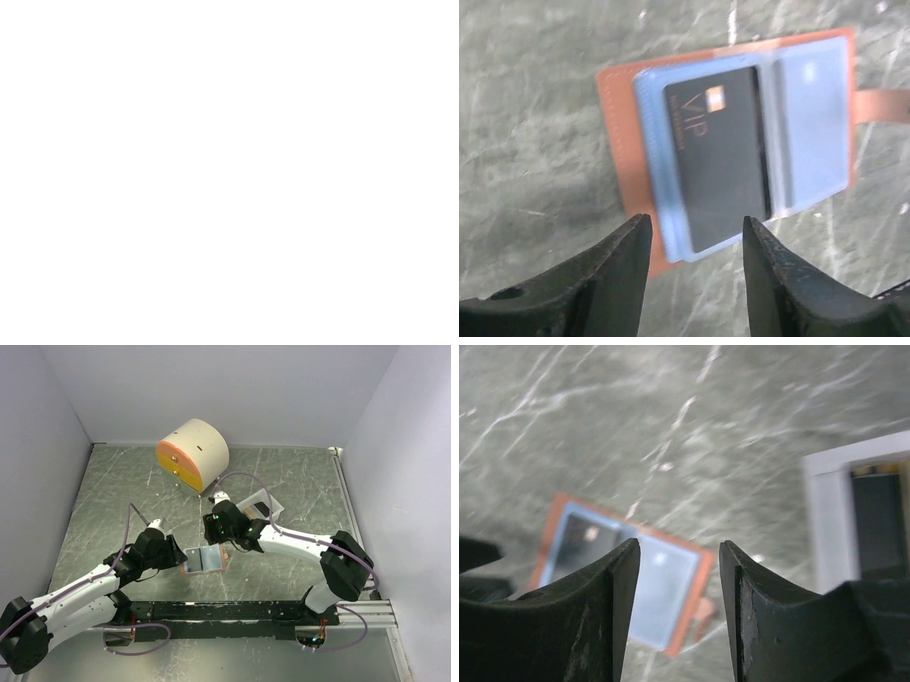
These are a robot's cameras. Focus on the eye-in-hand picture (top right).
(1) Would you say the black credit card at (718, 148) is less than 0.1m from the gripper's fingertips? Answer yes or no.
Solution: yes
